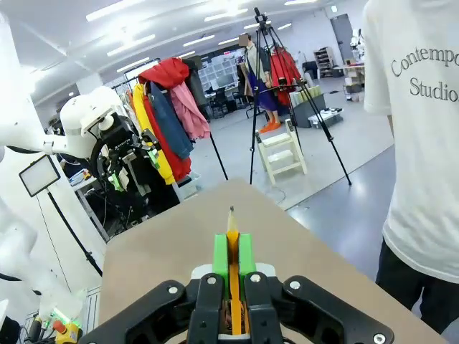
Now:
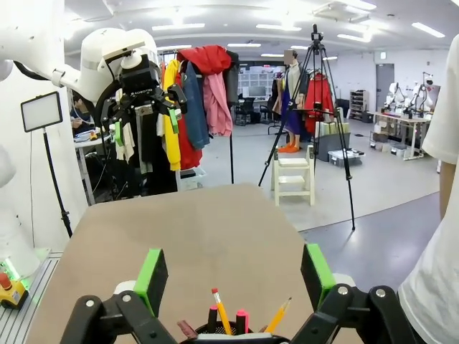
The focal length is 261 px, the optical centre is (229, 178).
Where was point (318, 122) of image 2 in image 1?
[291, 93]
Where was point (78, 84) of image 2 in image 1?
[67, 148]
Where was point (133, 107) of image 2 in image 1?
[120, 158]
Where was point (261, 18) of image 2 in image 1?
[206, 12]
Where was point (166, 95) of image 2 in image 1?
[142, 140]
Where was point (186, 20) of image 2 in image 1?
[136, 37]
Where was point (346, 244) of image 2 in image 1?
[347, 199]
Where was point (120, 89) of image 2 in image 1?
[105, 145]
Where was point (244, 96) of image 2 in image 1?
[214, 89]
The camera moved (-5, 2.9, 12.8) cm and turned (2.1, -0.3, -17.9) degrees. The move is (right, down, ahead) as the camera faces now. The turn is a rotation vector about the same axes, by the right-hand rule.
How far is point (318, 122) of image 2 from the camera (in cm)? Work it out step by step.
In image 1: (291, 93)
Lens distortion: too large to triangulate
Estimated depth ≈ 390.9 cm
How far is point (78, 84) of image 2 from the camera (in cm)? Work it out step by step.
In image 1: (67, 148)
Lens distortion: too large to triangulate
Estimated depth ≈ 52.6 cm
